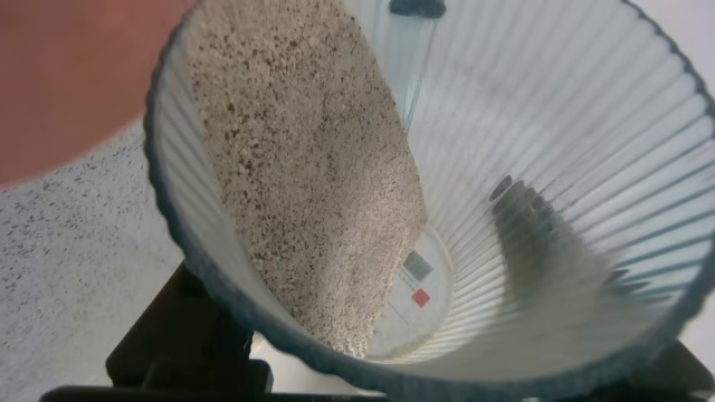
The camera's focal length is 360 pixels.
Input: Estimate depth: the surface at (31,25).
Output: 10 centimeters
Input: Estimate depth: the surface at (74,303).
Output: 30 centimeters
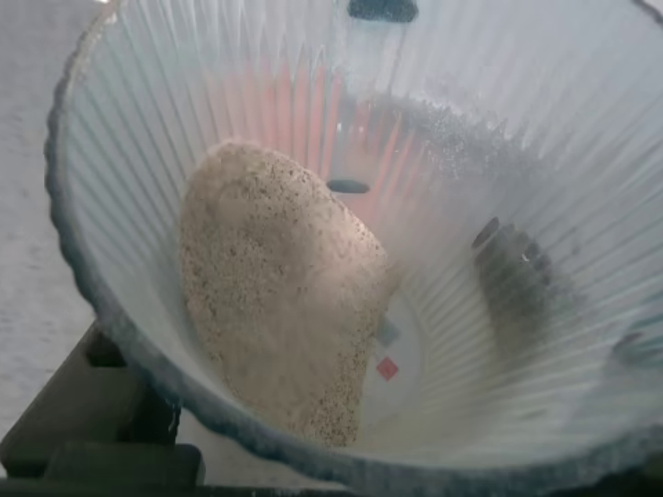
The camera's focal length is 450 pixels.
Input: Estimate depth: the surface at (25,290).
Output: 24 centimeters
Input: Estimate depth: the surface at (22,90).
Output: 29 centimeters
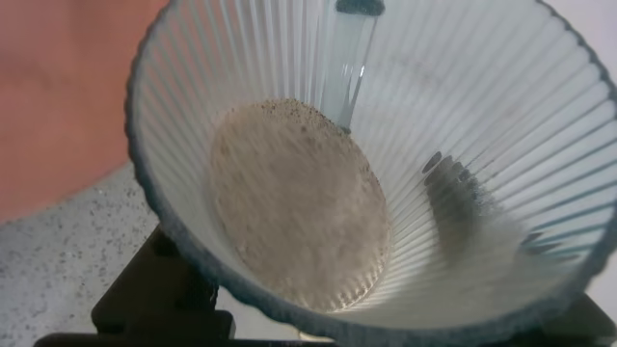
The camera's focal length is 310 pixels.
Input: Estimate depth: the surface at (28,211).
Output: 8 centimeters
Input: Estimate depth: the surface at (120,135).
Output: 11 centimeters
